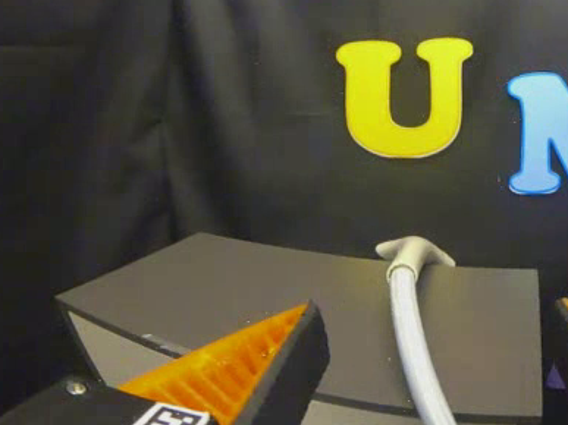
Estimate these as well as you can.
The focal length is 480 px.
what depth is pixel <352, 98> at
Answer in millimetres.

1043 millimetres or so.

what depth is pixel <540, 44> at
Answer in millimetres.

855 millimetres or so.

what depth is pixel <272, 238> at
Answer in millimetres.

1182 millimetres or so.

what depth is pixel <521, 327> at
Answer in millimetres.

435 millimetres or so.

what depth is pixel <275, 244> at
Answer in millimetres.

1182 millimetres or so.

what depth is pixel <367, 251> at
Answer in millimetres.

1106 millimetres or so.

